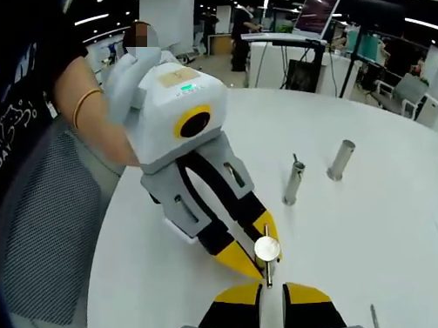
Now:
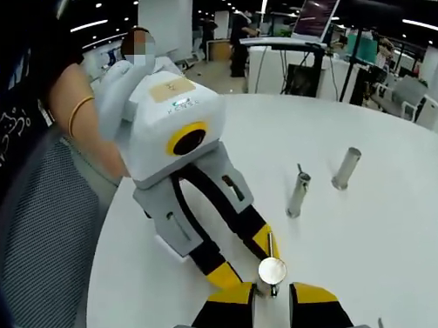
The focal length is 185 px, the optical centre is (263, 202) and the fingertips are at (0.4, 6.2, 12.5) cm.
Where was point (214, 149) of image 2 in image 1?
[216, 137]
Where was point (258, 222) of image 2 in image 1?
[258, 208]
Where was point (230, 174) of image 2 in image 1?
[231, 161]
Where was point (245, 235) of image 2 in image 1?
[245, 222]
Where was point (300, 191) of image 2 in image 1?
[296, 180]
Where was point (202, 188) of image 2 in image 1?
[203, 176]
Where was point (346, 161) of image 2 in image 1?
[340, 153]
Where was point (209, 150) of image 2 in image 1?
[211, 138]
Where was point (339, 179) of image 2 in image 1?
[333, 170]
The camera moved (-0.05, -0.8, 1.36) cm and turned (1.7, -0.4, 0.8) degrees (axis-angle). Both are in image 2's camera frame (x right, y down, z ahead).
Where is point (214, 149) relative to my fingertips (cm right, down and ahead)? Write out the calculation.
Same point in image 1: (216, 137)
Lens distortion: small
With the camera's turn undone = (216, 137) rotated by (-1.7, 0.4, -0.8) degrees = (217, 144)
Shift in y = 144 - 149 = -5 px, too small to triangulate
Estimated depth ≈ 14.7 cm
Right of the camera ≈ -4.1 cm
Down from the camera ≈ -4.5 cm
From the fingertips = (right, down, depth) - fingertips = (-4.1, -4.5, 14.7) - (0.4, 6.2, 12.5) = (-4.5, -10.7, 2.2) cm
Between the fingers? no
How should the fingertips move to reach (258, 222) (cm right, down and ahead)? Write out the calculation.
Same point in image 1: (258, 208)
Lens distortion: small
With the camera's turn undone = (258, 208) rotated by (-1.7, 0.4, -0.8) degrees = (259, 214)
Shift in y = 214 - 222 = -8 px, too small to triangulate
Estimated depth ≈ 15.8 cm
Right of the camera = (x - centre x) × depth / focal length = (258 - 263) × 15.8 / 185 = -0.4 cm
Down from the camera = (y - centre y) × depth / focal length = (222 - 202) × 15.8 / 185 = 1.7 cm
From the fingertips = (right, down, depth) - fingertips = (-0.4, 1.7, 15.8) - (0.4, 6.2, 12.5) = (-0.8, -4.5, 3.3) cm
Between the fingers? no
